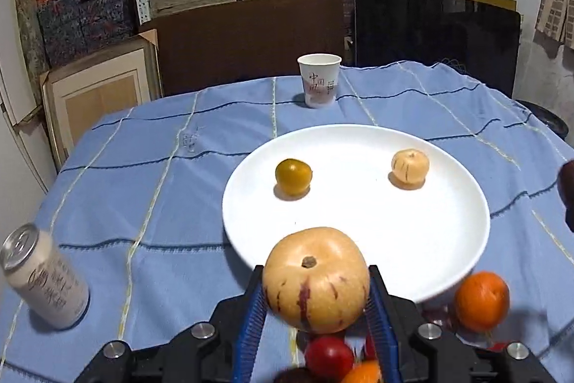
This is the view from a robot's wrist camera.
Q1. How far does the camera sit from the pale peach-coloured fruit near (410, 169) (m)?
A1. 0.313 m or so.

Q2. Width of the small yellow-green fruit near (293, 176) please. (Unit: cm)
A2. It's about 3.7 cm across.

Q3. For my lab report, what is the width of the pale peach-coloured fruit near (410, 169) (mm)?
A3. I'd put it at 42 mm.

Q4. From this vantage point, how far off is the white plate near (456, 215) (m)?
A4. I'd say 0.283 m.

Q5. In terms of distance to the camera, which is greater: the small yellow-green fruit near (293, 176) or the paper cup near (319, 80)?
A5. The paper cup is further.

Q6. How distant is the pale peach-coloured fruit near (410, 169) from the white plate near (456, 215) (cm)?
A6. I'd say 7.1 cm.

